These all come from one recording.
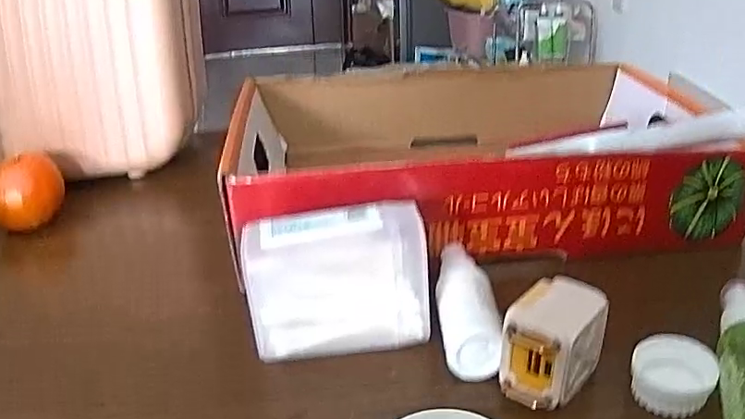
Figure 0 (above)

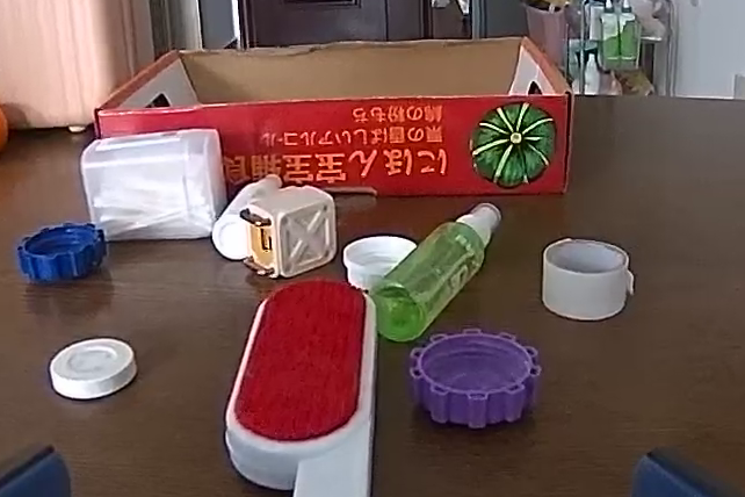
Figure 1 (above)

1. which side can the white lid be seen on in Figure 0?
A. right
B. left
A. right
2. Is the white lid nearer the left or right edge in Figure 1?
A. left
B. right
A. left
